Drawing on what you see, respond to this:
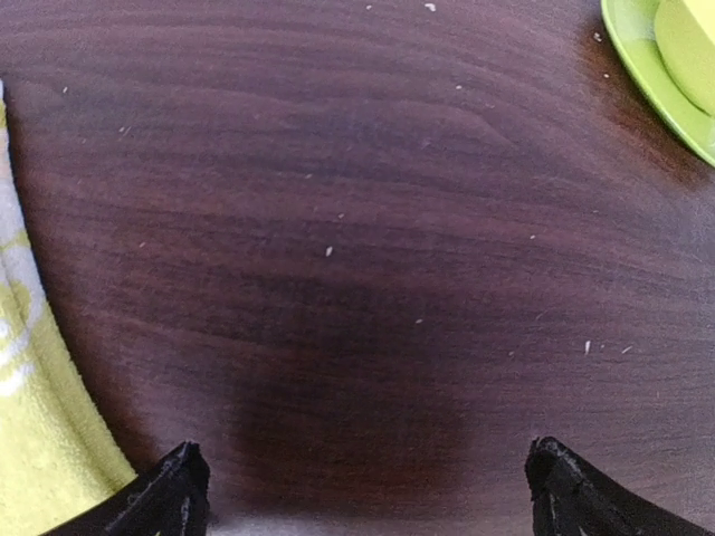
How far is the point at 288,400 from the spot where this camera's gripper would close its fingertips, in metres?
0.035

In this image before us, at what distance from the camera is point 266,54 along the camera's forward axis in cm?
14.0

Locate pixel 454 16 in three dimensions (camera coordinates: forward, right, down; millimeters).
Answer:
(158, 46, -125)

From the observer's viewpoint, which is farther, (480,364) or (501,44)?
(501,44)

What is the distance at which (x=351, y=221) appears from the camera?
5.06 inches

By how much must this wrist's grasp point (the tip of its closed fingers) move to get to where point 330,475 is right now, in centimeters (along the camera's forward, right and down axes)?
(1.8, -1.2, 1.3)

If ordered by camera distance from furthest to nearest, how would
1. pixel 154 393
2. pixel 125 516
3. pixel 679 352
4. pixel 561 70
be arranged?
pixel 561 70, pixel 679 352, pixel 154 393, pixel 125 516

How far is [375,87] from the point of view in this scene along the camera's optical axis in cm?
14.2

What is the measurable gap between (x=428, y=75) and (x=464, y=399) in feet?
0.425

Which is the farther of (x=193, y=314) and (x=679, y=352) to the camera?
(x=679, y=352)

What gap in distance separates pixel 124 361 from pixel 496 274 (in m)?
0.134

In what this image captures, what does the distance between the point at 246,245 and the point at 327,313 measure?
1.39 inches

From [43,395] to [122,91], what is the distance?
12.5cm

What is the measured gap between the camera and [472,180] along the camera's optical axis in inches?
5.43

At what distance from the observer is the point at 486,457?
11.7 centimetres

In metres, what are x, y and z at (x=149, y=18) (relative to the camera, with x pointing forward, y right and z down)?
(0.138, -0.106, -0.122)

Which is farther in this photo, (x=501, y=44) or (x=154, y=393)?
(x=501, y=44)

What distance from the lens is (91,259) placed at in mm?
114

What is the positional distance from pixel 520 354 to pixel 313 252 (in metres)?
0.081

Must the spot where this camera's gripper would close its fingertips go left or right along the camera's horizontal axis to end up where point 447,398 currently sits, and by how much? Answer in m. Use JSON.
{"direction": "right", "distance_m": 0.027}

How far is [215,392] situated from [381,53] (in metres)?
0.148

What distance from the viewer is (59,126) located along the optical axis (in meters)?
0.122

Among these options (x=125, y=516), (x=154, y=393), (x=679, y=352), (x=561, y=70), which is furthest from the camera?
(x=561, y=70)

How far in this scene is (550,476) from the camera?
7.8 cm

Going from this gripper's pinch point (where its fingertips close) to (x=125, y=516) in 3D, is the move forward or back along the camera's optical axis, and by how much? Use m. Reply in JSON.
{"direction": "back", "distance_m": 0.038}

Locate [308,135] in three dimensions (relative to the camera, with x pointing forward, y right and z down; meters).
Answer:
(0.133, -0.020, -0.048)

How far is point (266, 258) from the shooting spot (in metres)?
0.122
